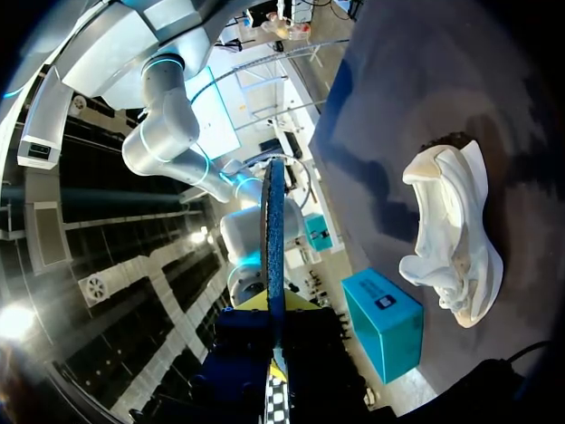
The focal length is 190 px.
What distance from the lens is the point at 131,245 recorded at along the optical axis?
3991mm

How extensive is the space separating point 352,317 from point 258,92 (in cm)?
414.2

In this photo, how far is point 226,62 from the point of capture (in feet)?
7.89

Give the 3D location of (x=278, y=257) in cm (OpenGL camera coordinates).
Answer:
(-0.2, -2.0, -8.2)

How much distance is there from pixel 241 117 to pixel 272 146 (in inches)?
38.14

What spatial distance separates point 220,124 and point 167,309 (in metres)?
5.14

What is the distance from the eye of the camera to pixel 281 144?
4085mm

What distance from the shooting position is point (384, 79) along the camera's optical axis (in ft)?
0.84

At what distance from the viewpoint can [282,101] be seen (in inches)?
145.24

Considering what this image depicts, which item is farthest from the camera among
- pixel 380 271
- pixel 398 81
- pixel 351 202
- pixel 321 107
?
pixel 321 107

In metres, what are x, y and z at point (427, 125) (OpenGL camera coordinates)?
(0.231, 0.139, -0.216)

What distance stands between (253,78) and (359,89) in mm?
3314

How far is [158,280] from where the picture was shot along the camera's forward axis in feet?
14.56

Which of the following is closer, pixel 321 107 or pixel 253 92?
pixel 321 107

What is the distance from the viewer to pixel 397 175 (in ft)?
1.18

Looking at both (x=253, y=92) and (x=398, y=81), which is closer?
(x=398, y=81)

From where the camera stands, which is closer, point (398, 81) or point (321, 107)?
point (398, 81)

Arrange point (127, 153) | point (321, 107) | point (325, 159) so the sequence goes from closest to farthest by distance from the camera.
point (127, 153), point (325, 159), point (321, 107)

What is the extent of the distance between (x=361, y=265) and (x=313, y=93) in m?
2.47

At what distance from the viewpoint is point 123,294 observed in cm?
299.3

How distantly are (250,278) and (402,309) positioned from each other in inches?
16.40

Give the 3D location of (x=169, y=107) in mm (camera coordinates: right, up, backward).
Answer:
(-228, 216, -299)

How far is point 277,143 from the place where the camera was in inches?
162.51
